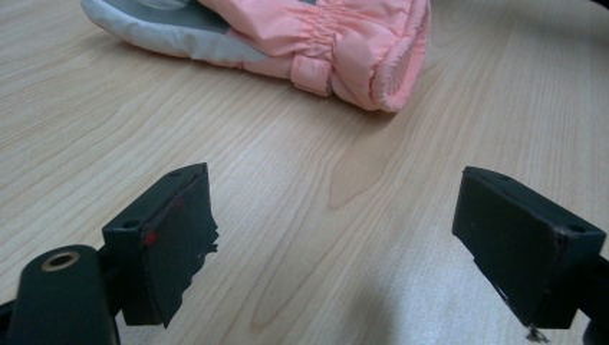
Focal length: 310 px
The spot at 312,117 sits 18 cm from the camera.
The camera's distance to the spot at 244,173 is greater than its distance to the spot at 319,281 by 3 cm.
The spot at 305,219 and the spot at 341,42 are 9 cm apart.
